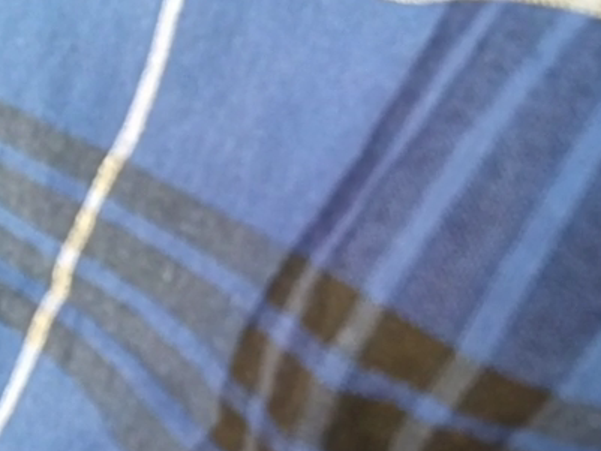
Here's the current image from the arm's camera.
Which of these two is further from the camera: the spot at 188,421, the spot at 550,99?
spot at 188,421

Need depth of the spot at 185,210 from the camera. [centimetres] Digits only.
10.6

Which of these is closer to the viewer: the spot at 409,336 or the spot at 92,153?
spot at 409,336

